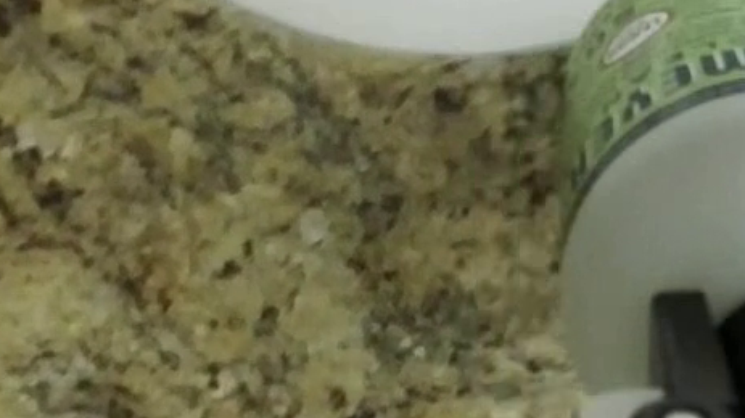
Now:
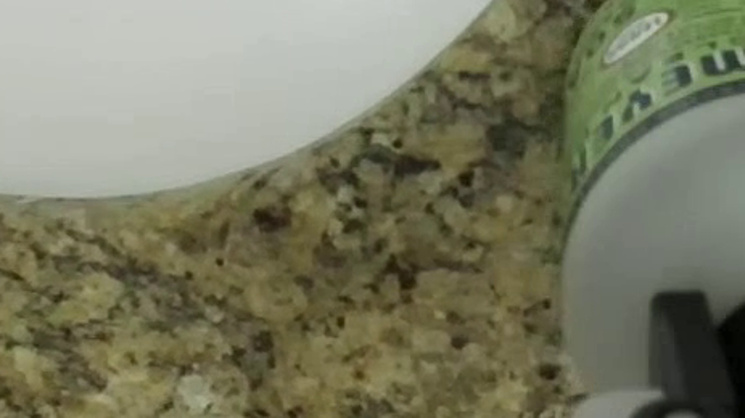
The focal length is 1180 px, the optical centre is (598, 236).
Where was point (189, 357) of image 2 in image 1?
[322, 193]
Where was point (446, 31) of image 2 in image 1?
hidden
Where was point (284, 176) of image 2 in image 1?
[473, 68]
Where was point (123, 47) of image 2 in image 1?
out of view
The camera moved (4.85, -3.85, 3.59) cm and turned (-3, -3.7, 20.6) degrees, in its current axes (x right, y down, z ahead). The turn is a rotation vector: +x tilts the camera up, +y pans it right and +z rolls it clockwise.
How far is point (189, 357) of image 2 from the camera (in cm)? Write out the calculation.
Same point in image 1: (322, 193)
Lens distortion: small
Corrected for the turn = (322, 193) rotated by (3, 3.7, -20.6) degrees = (391, 219)
Shift in x = 391 - 189 = 202 px
Pixels from centre = 391 - 598 = -207 px
Depth = (focal length · move right - pixels from centre · move ahead) / shift = (1180 · 4.85 - (-207) · 3.59) / 202 = (5723 - (-743.13)) / 202 = 6466.13 / 202 = 32.0 cm
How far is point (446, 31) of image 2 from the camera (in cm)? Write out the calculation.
Same point in image 1: hidden, so can't triangulate
Estimated depth ≈ 29.4 cm
